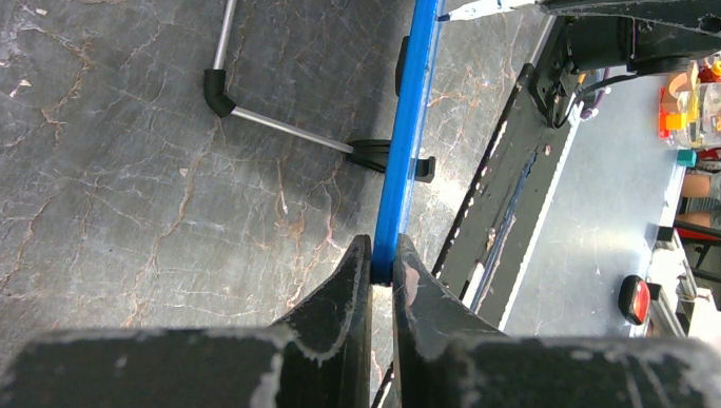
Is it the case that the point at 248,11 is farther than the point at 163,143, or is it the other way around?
the point at 248,11

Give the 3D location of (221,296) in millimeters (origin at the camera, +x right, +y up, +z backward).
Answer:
(-77, -52, -261)

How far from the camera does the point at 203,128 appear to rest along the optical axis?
0.807 ft

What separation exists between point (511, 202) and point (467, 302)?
11.2cm

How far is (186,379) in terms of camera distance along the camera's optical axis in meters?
0.03

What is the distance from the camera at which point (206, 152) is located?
0.25 metres

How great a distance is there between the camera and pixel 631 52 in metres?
0.43

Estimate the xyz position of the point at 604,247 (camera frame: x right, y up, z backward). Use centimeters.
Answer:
(34.3, -6.1, -62.1)

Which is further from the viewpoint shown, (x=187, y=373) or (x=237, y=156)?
(x=237, y=156)

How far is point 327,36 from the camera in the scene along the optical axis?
293 mm

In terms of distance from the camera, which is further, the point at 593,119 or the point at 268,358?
the point at 593,119

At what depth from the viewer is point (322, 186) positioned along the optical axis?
30.0 cm

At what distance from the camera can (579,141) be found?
546 millimetres

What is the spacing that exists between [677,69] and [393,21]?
0.954ft

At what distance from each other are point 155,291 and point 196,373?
225 millimetres

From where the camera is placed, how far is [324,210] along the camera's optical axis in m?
0.30

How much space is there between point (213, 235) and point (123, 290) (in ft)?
0.16

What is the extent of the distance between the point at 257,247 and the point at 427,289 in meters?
0.19

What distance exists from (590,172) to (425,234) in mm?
327

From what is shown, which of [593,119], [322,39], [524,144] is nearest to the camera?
[322,39]

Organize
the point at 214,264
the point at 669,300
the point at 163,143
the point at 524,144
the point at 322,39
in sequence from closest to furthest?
1. the point at 163,143
2. the point at 214,264
3. the point at 322,39
4. the point at 524,144
5. the point at 669,300

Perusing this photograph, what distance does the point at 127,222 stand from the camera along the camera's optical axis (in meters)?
0.23

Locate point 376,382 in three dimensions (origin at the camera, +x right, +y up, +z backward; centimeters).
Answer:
(0.4, -3.9, -10.0)
